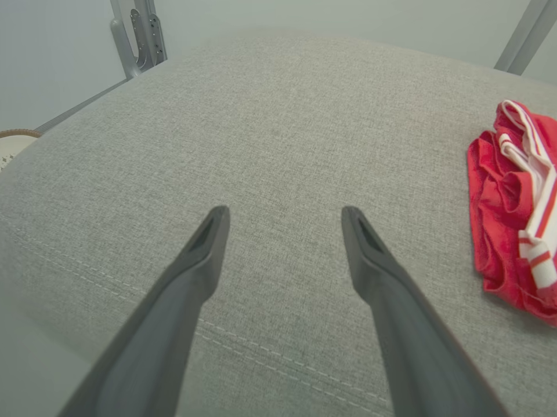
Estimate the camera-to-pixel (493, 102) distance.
Roughly 28.8 centimeters.
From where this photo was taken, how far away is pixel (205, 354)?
Roughly 15.5 centimeters.
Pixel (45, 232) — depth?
Roughly 19.2 centimeters.
